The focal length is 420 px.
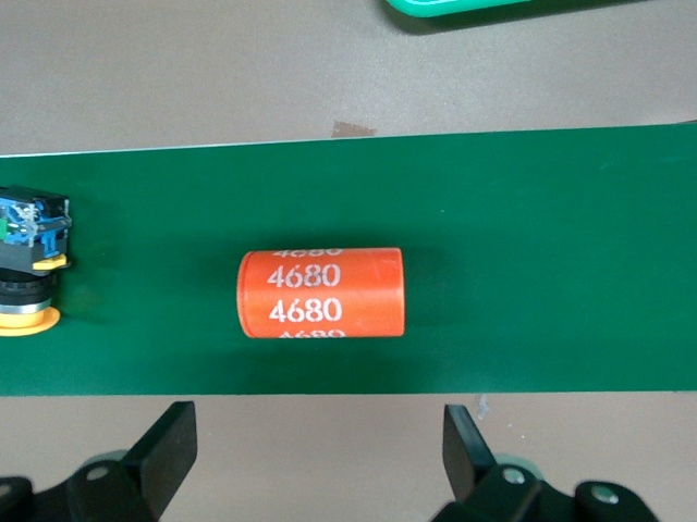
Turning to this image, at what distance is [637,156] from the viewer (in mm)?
214

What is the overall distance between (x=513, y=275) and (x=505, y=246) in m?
0.017

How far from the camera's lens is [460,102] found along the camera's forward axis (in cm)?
27.9

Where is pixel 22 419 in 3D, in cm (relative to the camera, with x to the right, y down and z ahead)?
(-28.0, 13.4, 35.6)

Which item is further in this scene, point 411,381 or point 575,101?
point 575,101

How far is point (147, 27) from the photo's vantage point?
28.0 cm

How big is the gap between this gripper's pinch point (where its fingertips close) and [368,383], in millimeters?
90

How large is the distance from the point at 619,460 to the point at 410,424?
169mm

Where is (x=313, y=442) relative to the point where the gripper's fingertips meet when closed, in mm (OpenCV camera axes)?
(-21, 88, 181)

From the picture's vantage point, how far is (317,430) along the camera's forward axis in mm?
342

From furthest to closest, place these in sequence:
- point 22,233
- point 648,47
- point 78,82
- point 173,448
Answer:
point 78,82 → point 648,47 → point 22,233 → point 173,448

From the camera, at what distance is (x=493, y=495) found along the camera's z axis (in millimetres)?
98

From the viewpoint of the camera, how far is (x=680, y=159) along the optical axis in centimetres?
21.3

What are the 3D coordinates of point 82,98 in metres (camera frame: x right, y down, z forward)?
(-0.189, -0.116, 0.293)

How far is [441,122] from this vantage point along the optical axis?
283mm

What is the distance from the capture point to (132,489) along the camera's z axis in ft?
0.338

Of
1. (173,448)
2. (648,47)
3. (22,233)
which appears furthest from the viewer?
(648,47)

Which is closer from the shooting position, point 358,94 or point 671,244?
point 671,244

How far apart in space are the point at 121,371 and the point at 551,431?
0.316 m

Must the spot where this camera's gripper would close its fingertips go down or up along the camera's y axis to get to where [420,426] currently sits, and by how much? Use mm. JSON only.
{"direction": "down", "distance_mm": 72}

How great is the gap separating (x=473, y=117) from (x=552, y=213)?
95 millimetres

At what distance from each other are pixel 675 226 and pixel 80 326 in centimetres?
34.3

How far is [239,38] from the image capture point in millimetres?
279

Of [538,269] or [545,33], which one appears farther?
[545,33]

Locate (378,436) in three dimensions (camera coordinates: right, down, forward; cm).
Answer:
(2.2, 14.1, 34.0)

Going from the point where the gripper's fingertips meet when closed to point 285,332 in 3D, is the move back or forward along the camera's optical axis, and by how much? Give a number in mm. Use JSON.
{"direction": "forward", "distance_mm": 40}

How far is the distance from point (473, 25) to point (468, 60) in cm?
2.1
